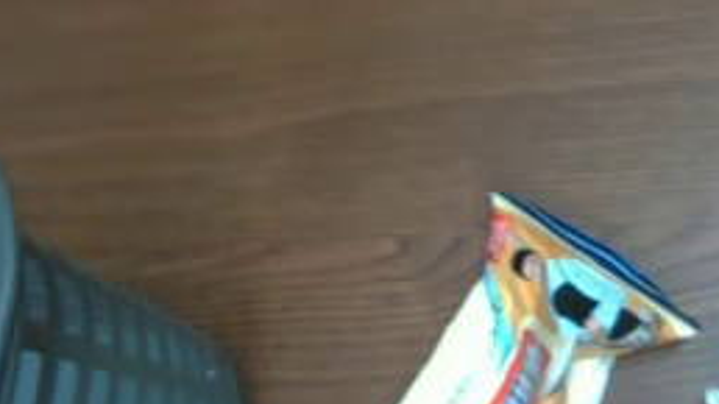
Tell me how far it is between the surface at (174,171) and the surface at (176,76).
7.0 cm
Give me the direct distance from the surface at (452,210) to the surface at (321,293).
9.5 cm
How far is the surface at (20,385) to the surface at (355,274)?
26.1 cm
